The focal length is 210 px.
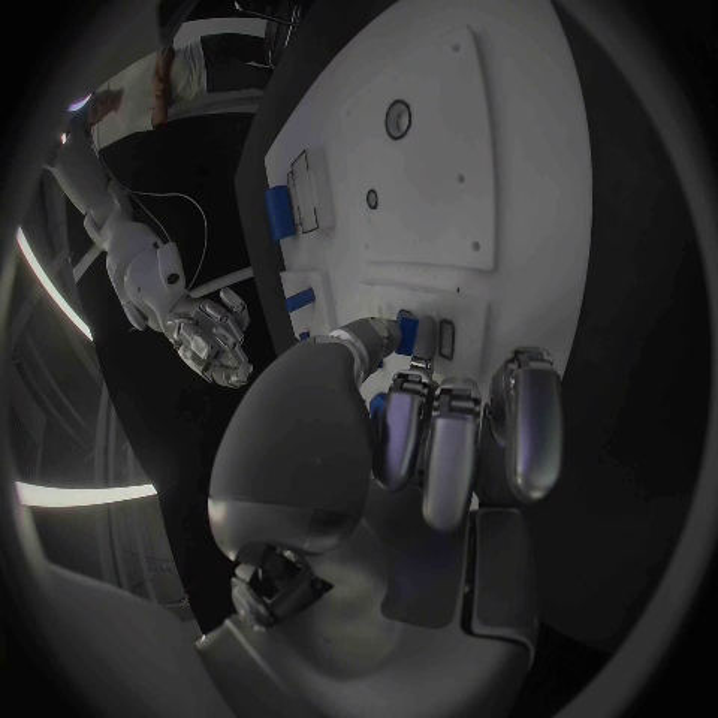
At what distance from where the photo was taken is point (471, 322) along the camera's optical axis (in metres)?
0.12

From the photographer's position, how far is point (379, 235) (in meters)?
0.15

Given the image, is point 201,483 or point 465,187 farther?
point 201,483

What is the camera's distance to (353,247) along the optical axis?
18.8cm

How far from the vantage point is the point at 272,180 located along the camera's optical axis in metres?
0.27

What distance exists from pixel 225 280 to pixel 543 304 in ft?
4.77

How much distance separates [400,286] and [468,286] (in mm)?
54

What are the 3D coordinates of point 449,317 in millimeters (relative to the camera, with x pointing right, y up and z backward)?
(59, 22, -129)

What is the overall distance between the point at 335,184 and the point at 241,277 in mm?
1281

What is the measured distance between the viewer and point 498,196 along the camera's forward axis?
83 mm

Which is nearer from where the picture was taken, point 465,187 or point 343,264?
point 465,187

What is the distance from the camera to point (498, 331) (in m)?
0.11

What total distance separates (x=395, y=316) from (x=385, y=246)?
0.05 meters

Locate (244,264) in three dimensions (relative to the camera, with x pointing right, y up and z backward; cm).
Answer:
(-77.7, 50.8, -116.8)

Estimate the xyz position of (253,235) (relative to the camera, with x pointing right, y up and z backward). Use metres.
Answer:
(-0.290, 0.266, -0.465)

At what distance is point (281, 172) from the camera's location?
24.0 centimetres

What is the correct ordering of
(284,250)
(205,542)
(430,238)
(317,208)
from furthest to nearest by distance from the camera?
(205,542) → (284,250) → (317,208) → (430,238)

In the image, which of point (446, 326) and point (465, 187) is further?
point (446, 326)

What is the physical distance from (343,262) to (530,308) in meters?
0.18

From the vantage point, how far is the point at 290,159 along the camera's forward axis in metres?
0.21

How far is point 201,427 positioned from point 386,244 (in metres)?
1.47

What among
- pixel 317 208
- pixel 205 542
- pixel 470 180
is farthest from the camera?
pixel 205 542

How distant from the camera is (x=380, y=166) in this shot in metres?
0.12
